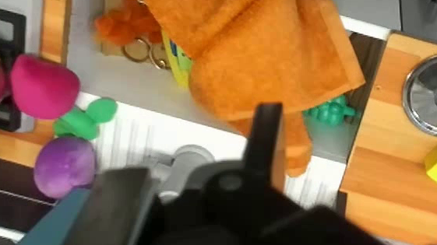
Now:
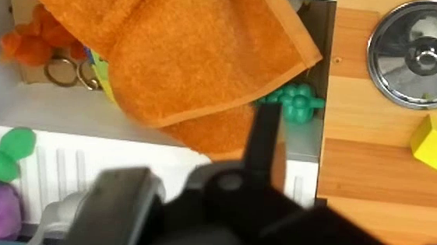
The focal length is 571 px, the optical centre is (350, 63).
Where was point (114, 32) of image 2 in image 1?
[205, 41]
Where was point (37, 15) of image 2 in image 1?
[127, 2]
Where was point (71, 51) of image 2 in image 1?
[149, 36]
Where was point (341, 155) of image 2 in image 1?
[366, 161]
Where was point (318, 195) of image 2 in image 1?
[342, 190]
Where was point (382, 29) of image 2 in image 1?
[419, 70]
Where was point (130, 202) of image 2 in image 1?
on the gripper
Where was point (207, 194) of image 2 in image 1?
on the gripper
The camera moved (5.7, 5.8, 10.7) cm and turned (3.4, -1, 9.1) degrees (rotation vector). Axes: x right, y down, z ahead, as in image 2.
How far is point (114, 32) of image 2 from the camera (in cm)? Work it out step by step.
Same point in image 1: (205, 41)
Lens distortion: small
Without the rotation = (205, 41) rotated by (-3.4, 1, -9.1) degrees = (216, 97)
Disparity in x = 216 - 114 = 102 px
Pixels from centre = 216 - 350 = -134 px
Depth = (focal length · move right - pixels from centre · move ahead) / disparity = (571 · 5.7 - (-134) · 10.7) / 102 = (3254.7 - (-1433.8)) / 102 = 4688.5 / 102 = 46.0 cm
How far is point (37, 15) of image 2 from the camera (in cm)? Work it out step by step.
Same point in image 1: (127, 2)
Lens distortion: small
Without the rotation = (127, 2) rotated by (-3.4, 1, -9.1) degrees = (135, 71)
Disparity in x = 135 - 37 = 98 px
Pixels from centre = 135 - 350 = -215 px
Depth = (focal length · move right - pixels from centre · move ahead) / disparity = (571 · 5.7 - (-215) · 10.7) / 98 = (3254.7 - (-2300.5)) / 98 = 5555.2 / 98 = 56.7 cm
